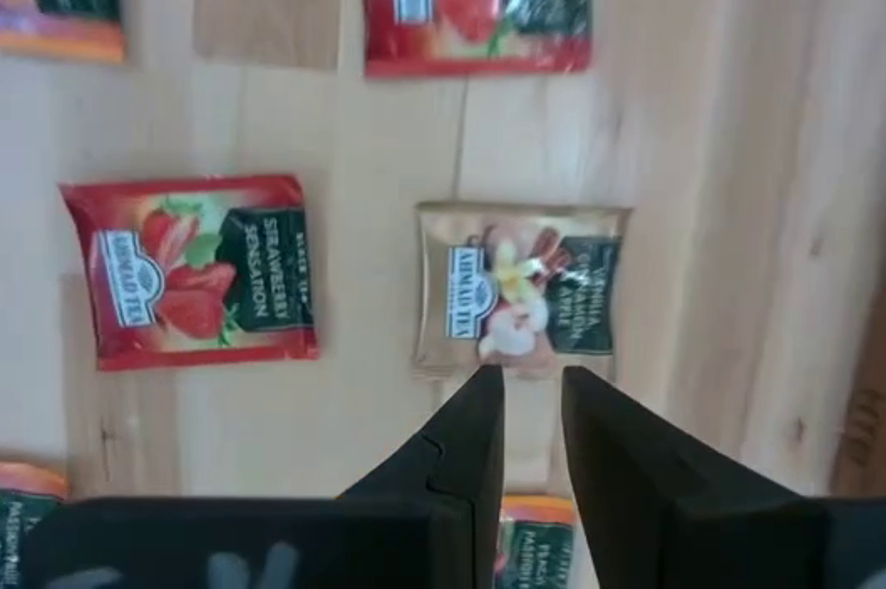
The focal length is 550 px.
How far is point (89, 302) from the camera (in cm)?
18.5
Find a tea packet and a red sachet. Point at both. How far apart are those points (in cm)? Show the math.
Tea packet: at (521, 261), depth ~ 19.7 cm
Red sachet: at (195, 245), depth ~ 18.2 cm
Gap across the image ~ 11.1 cm
Depth gap = 19.7 - 18.2 = 1.5 cm
Straight-line distance = sqrt(gap across the image**2 + depth gap**2) = sqrt(11.1**2 + 1.5**2) = 11.2 cm
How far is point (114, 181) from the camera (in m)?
0.181
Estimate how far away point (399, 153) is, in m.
0.188
